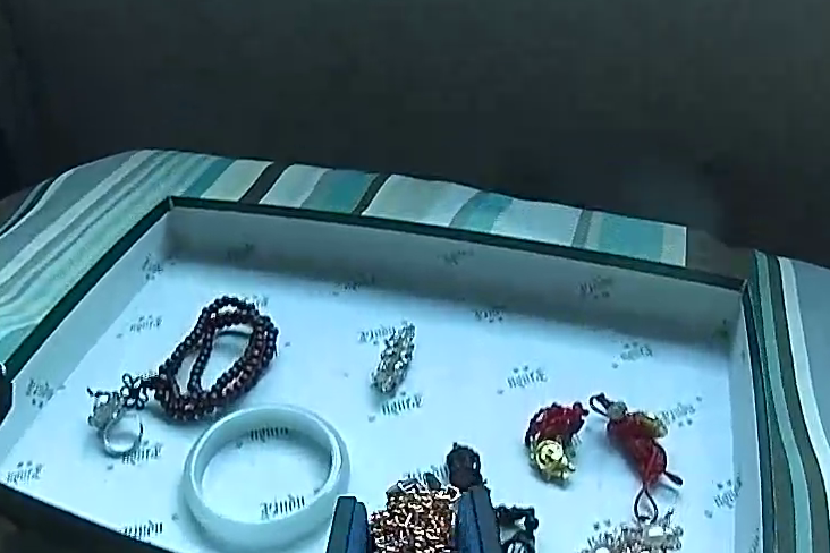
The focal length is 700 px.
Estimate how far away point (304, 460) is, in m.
0.281
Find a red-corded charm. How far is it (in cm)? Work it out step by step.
Position in the image: (552, 432)
Opposite edges: (543, 478), (560, 404)
Apparent span = sqrt((560 - 543)**2 + (478 - 404)**2) = 76 px
Actual span ~ 3.1 cm
Depth = focal length * actual span / apparent span = 700 * 3.1 / 76 = 28.6 cm
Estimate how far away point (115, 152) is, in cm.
83.8
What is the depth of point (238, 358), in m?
0.327
